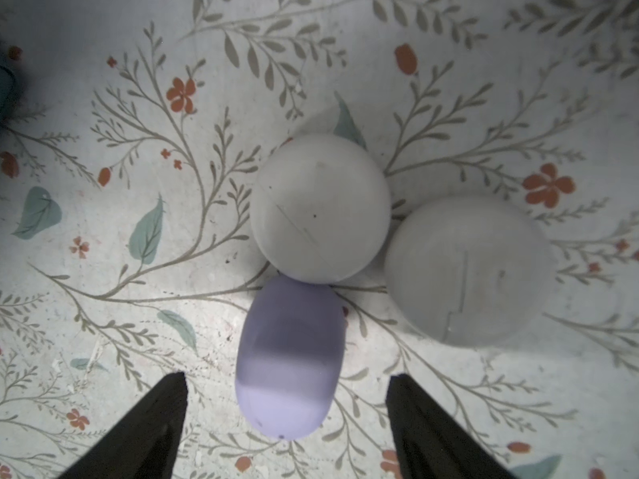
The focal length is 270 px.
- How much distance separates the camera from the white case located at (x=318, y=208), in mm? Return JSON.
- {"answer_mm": 88}
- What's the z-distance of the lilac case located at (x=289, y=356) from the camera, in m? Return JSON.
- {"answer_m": 0.09}
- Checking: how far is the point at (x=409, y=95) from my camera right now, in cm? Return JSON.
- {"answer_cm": 10}
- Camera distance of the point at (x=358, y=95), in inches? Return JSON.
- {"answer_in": 4}
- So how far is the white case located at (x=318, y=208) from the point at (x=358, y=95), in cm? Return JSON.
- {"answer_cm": 4}
